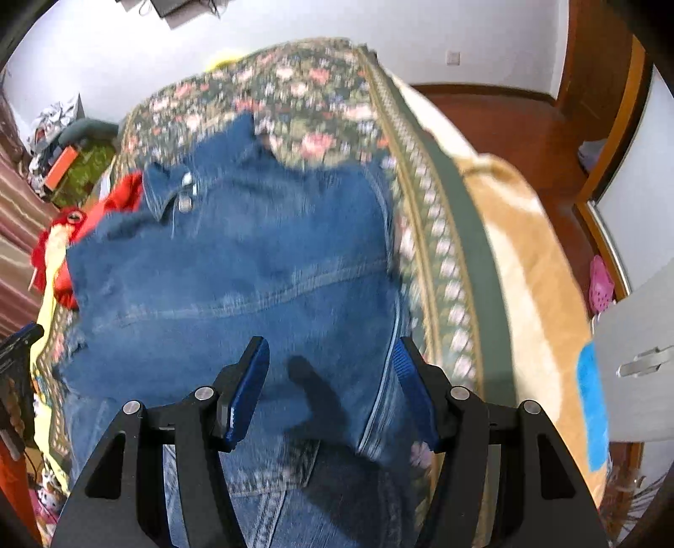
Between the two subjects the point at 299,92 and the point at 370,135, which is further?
the point at 299,92

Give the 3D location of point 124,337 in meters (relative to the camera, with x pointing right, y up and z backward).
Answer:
(-0.191, -0.055, -0.182)

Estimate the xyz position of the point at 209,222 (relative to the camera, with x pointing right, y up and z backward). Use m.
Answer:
(-0.122, 0.058, -0.241)

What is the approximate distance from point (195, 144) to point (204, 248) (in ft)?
0.541

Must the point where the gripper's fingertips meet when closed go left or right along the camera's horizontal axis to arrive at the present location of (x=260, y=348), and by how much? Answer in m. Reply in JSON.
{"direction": "left", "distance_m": 0.029}

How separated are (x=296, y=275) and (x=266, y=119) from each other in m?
0.266

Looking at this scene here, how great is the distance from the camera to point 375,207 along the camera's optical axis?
7.81 inches

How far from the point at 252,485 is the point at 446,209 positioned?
0.794ft

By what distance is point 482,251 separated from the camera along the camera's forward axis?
0.558ft

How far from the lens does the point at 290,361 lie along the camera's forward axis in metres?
0.155

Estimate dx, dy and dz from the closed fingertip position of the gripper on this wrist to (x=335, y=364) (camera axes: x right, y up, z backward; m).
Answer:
(0.003, -0.015, -0.021)

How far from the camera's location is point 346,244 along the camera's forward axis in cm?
19.1

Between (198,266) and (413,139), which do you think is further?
(413,139)

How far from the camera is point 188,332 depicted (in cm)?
17.7

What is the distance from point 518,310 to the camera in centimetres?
14.7

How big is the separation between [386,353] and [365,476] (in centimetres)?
7.7

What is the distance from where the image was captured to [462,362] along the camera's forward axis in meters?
0.141

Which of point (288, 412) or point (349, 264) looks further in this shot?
point (349, 264)

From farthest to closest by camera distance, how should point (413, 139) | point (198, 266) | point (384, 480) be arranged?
point (413, 139) → point (198, 266) → point (384, 480)

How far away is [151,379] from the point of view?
0.152 meters

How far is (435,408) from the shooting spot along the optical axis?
0.222ft

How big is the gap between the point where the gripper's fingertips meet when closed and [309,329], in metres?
0.037

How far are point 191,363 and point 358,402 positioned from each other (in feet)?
0.386

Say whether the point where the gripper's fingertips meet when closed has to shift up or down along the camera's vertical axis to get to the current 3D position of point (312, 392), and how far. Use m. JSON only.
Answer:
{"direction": "down", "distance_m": 0.031}

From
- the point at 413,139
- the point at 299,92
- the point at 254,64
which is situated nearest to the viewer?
the point at 413,139

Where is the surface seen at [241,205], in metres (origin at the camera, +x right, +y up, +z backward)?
(-0.087, 0.073, -0.240)

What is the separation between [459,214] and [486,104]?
1.491m
